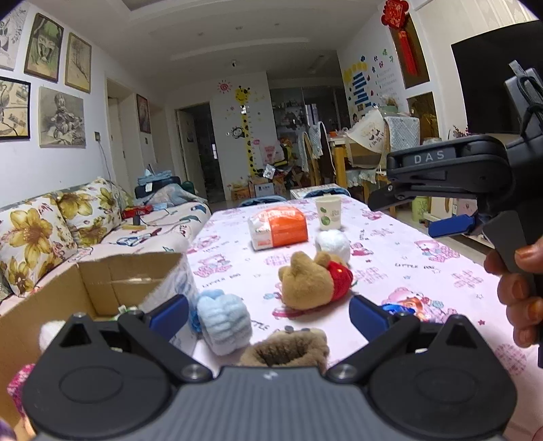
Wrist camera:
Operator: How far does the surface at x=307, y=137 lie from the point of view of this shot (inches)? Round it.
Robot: 89in.
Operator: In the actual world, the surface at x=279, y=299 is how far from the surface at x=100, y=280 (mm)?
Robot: 248mm.
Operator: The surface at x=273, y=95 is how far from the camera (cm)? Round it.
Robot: 400cm.
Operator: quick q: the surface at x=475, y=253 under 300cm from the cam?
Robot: Yep.
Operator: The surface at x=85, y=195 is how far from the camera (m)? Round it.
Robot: 1.05m.
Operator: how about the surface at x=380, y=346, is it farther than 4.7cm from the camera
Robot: Yep.
